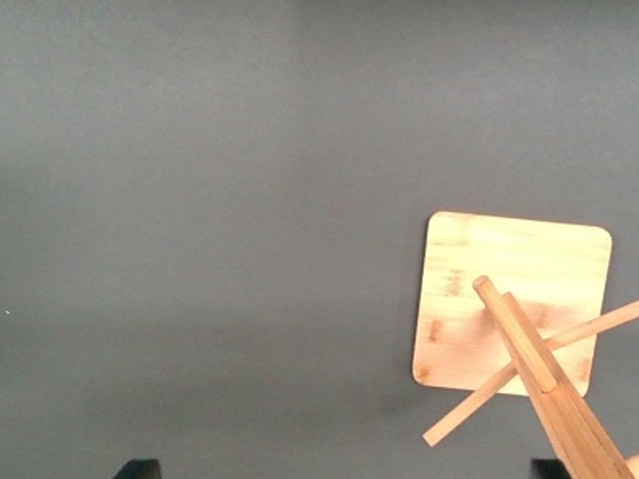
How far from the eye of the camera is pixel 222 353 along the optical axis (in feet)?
1.961

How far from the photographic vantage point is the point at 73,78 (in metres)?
0.579

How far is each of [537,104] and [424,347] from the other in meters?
0.236

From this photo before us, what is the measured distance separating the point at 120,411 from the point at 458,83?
1.452ft

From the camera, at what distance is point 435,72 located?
0.537m

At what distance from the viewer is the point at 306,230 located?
1.872 feet

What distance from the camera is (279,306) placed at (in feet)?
1.916

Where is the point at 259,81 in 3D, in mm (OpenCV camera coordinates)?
(-51, -137, 558)

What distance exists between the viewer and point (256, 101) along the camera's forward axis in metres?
0.560

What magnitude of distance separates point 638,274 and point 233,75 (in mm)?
400

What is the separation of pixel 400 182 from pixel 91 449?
0.400m

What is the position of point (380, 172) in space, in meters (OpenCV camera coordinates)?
(0.055, -0.059, 0.554)

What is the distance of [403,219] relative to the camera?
0.557 m

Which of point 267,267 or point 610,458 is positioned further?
point 267,267

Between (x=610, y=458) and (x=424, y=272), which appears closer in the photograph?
(x=610, y=458)

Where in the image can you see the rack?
(513, 305)

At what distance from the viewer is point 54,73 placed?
0.581 meters
